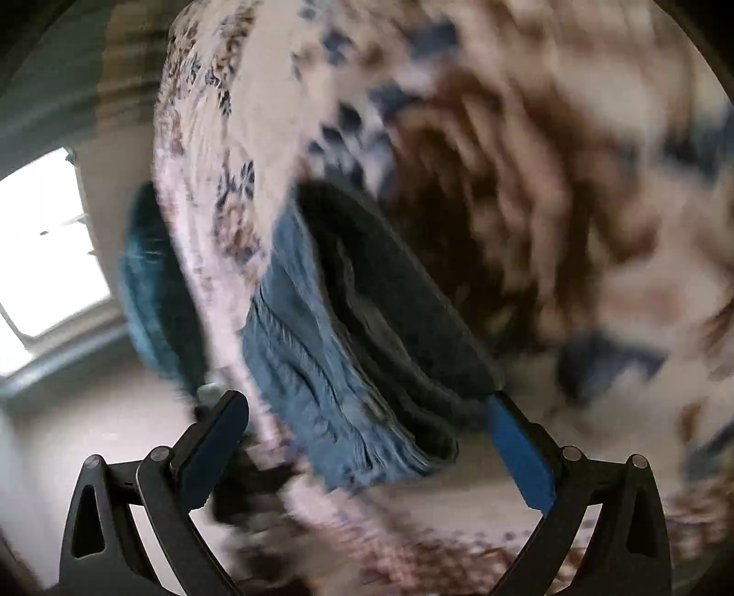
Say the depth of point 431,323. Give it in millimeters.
136 mm
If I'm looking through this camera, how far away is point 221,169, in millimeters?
337 mm
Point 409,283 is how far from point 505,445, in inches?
3.4 in
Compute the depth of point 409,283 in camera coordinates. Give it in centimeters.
13.6 cm
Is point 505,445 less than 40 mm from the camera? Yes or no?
No
